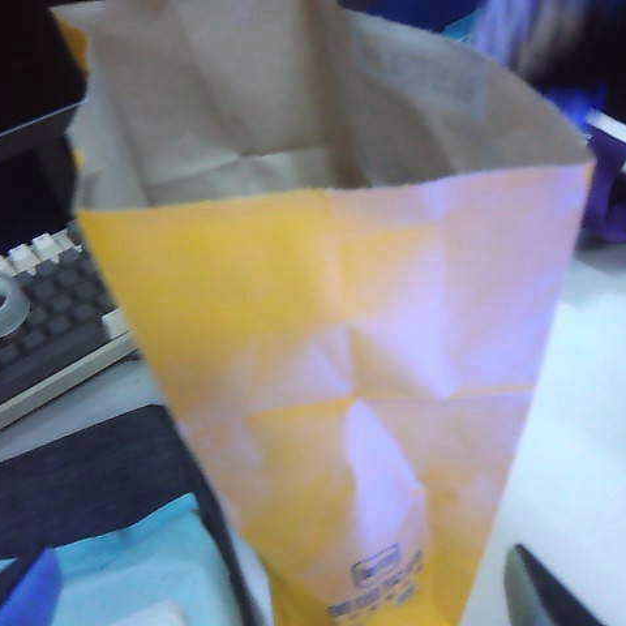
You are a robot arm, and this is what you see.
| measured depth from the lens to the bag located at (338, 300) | 12.6cm |
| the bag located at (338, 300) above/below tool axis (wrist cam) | 2.1cm up |
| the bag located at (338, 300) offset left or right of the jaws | 0.9cm to the right |
